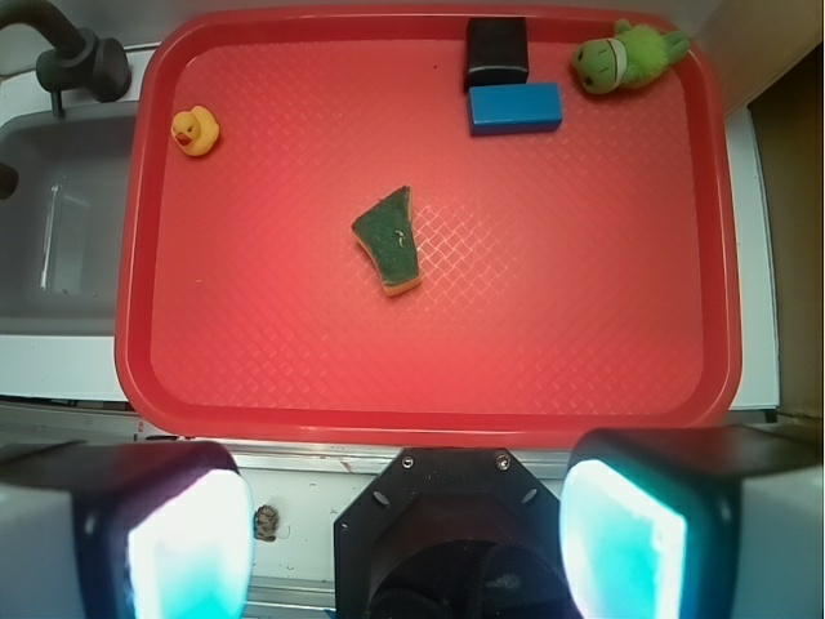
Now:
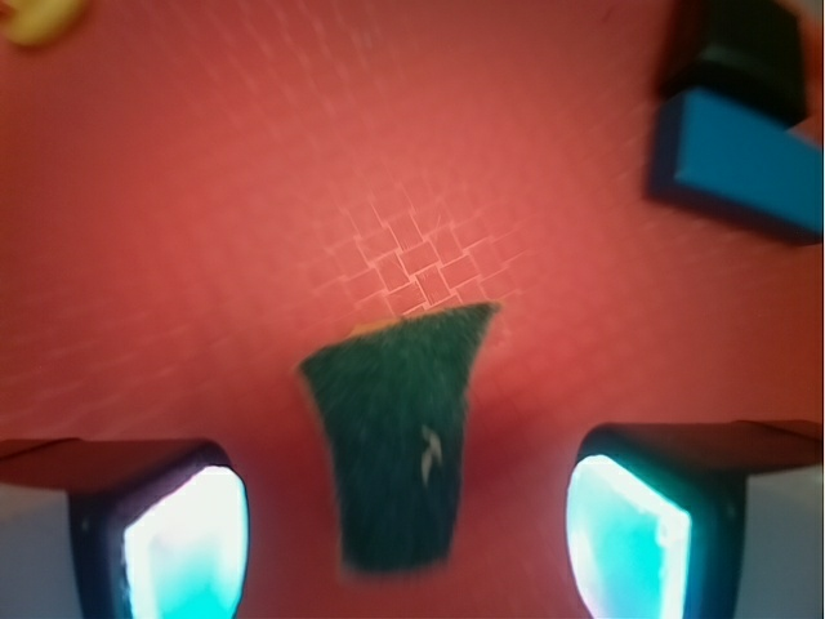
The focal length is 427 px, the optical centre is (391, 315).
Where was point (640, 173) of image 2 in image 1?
[465, 127]
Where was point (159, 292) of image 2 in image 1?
[288, 232]
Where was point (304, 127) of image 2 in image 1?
[325, 155]
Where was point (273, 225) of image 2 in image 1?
[324, 195]
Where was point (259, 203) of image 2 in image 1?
[316, 188]
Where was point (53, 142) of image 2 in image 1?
[227, 190]
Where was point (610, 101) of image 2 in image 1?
[445, 103]
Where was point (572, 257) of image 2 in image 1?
[446, 170]
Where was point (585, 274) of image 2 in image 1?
[453, 175]
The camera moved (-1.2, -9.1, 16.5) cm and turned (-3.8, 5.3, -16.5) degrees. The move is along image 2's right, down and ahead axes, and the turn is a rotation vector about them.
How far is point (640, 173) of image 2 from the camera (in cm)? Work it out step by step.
In image 1: (465, 127)
Lens distortion: too large to triangulate
Depth by eye ≈ 12.4 cm
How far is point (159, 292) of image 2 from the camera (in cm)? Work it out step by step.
In image 1: (288, 232)
Lens distortion: small
Without the rotation = (288, 232) rotated by (3.8, -5.3, 16.5) degrees = (277, 167)
Parallax in y = 167 - 292 = -125 px
Pixels from centre = 167 - 315 = -148 px
Depth = (focal length · move down - pixels from centre · move ahead) / parallax = (427 · (-9.1) - (-148) · 16.5) / (-125) = (-3885.7 - (-2442)) / (-125) = -1443.7 / (-125) = 11.5 cm
